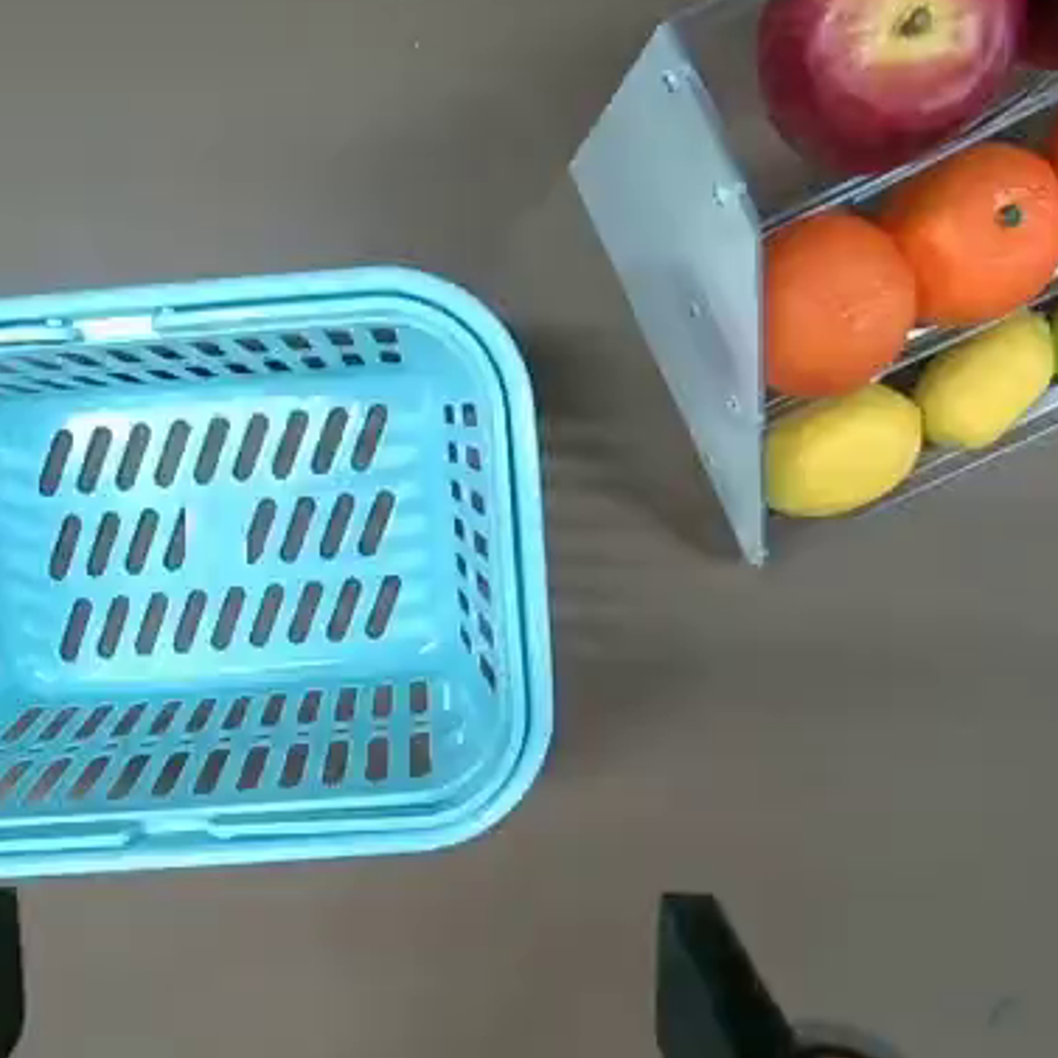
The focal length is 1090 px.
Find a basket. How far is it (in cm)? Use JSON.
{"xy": [130, 837], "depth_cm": 45.1}
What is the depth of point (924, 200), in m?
0.44
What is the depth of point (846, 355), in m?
0.44
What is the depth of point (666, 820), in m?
0.63
